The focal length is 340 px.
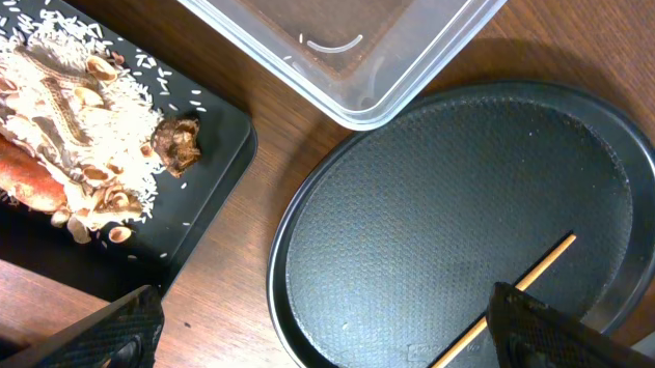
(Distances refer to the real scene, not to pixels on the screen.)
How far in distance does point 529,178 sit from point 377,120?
20.2cm

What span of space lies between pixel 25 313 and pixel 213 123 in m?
0.261

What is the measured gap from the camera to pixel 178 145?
9.39 inches

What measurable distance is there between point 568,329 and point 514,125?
0.239 metres

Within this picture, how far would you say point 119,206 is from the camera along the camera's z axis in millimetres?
257

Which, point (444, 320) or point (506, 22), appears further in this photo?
point (444, 320)

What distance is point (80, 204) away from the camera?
243mm

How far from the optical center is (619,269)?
0.334 meters

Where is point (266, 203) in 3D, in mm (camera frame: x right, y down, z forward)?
(-51, 17, 282)

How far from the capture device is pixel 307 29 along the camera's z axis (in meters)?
0.229

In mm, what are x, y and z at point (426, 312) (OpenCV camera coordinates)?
(101, 131, 342)

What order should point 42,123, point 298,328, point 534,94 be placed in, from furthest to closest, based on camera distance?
point 298,328, point 534,94, point 42,123

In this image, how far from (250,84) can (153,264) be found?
0.591ft

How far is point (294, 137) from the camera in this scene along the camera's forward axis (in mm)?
261

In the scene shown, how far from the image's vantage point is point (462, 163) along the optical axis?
0.914ft

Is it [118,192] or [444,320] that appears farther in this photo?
[444,320]

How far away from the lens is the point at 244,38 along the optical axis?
14.2cm

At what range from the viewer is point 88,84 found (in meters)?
0.221

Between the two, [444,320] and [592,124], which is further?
[444,320]

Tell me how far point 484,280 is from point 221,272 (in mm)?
253

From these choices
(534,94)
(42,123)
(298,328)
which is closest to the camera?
(42,123)

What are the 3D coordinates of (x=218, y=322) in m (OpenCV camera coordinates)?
(-0.107, 0.137, 0.330)

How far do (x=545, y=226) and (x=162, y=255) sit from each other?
0.347 m
